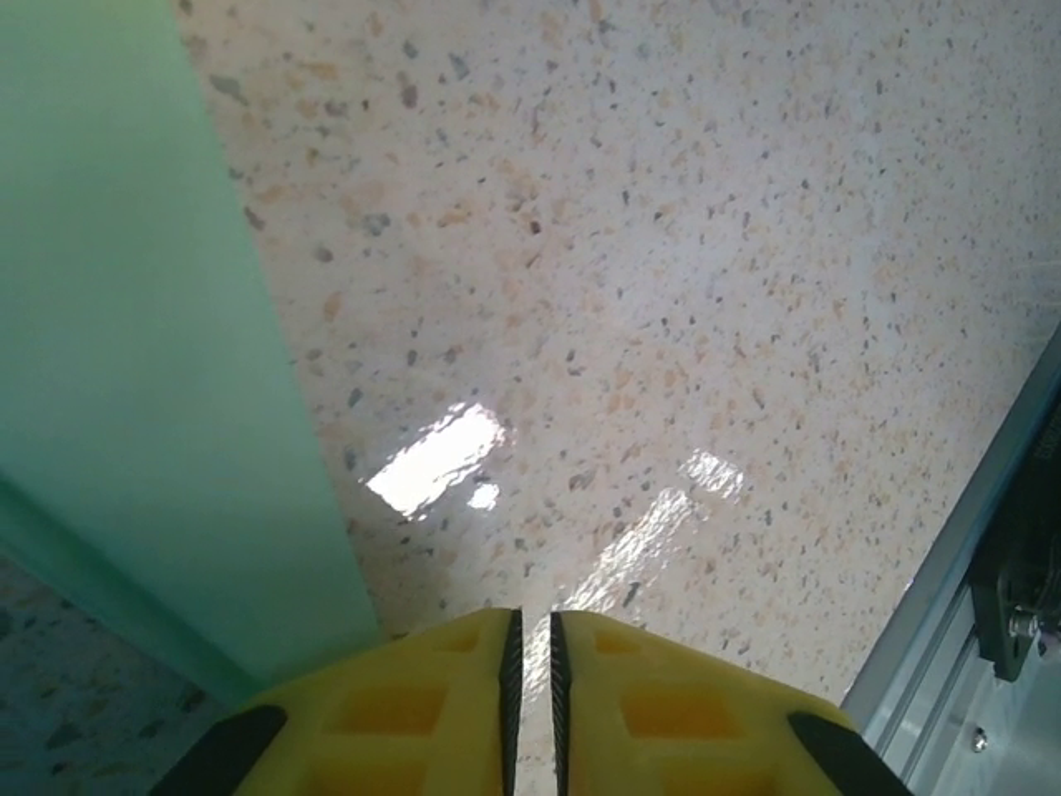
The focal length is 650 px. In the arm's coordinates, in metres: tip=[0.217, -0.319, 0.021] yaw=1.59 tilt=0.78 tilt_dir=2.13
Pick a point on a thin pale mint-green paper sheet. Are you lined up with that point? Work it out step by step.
Thin pale mint-green paper sheet: at (168, 498)
Where the gripper would land if lowered vertically: (482, 602)
Offset right in the picture ≈ -0.045 m
Offset up in the picture ≈ 0.025 m
Picture right, in the arm's axes = (cos(yaw), sin(yaw)) = (cos(1.59), sin(1.59)) = (-0.019, 1.000)
Picture up, in the arm's axes = (-sin(yaw), cos(yaw)) = (-1.000, -0.019)
Move = offset right * picture right + offset up * picture up = -0.045 * (-0.019, 1.000) + 0.025 * (-1.000, -0.019) = (-0.024, -0.045) m
New position = tip + move = (0.217, -0.319) + (-0.024, -0.045) = (0.193, -0.364) m
Distance to move = sqrt((-0.024)^2 + (-0.045)^2) = 0.051 m
Lined up (within 0.02 m)? 0.051 >= 0.02, so no
